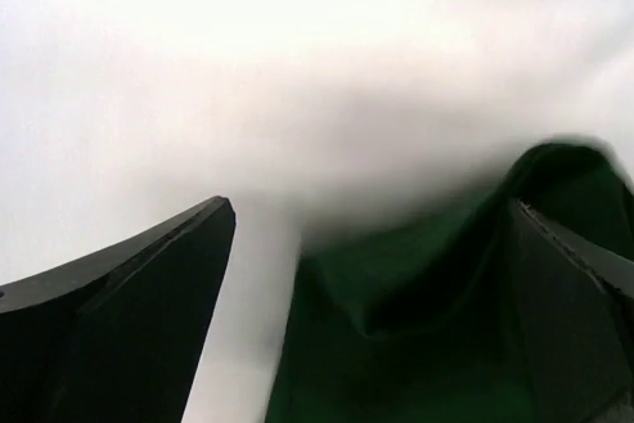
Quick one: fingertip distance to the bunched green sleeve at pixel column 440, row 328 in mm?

around 69 millimetres

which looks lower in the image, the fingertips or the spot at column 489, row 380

the spot at column 489, row 380

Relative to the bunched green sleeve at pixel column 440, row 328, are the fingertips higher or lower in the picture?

higher

